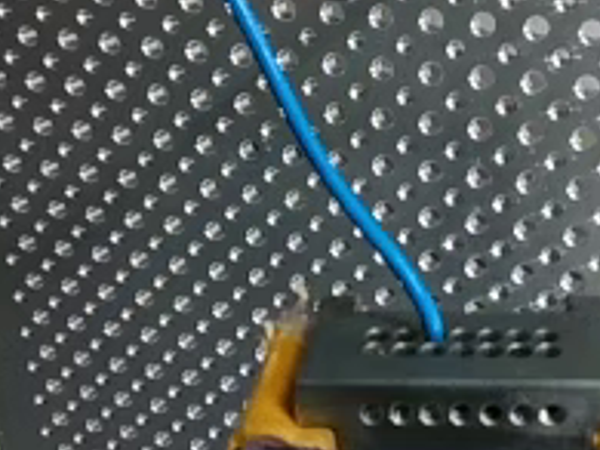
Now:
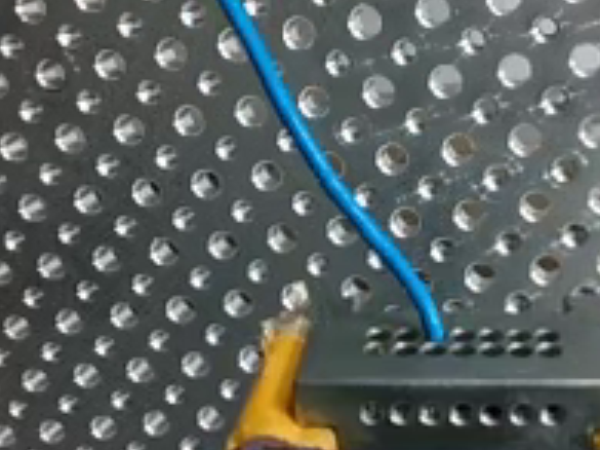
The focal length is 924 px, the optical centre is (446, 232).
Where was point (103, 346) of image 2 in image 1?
[240, 332]
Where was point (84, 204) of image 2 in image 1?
[250, 238]
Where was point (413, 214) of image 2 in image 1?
[482, 305]
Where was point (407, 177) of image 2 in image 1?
[484, 282]
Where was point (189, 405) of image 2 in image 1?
hidden
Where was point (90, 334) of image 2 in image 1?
[233, 322]
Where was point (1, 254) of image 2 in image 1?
[183, 254]
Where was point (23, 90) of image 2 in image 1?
[226, 155]
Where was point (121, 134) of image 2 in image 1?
[289, 200]
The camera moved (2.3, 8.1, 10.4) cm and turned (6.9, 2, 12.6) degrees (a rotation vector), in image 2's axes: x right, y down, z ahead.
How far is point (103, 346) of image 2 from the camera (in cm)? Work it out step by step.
Match in image 1: (240, 332)
Lens distortion: small
With the camera's turn undone = (240, 332) rotated by (-6.9, -2, -12.6) degrees = (241, 495)
Parallax in y = 495 - 346 = 149 px
Pixels from centre = 495 - 232 = 263 px
Depth = (focal length · move down - pixels from centre · move ahead) / parallax = (924 · 8.1 - 263 · 10.4) / 149 = (7484.4 - 2735.2) / 149 = 4749.2 / 149 = 31.9 cm
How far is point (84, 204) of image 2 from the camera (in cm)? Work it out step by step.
Match in image 1: (250, 238)
Lens distortion: small
With the camera's turn undone = (250, 238) rotated by (-6.9, -2, -12.6) degrees = (232, 397)
Parallax in y = 397 - 204 = 193 px
Pixels from centre = 397 - 232 = 165 px
Depth = (focal length · move down - pixels from centre · move ahead) / parallax = (924 · 8.1 - 165 · 10.4) / 193 = (7484.4 - 1716) / 193 = 5768.4 / 193 = 29.9 cm
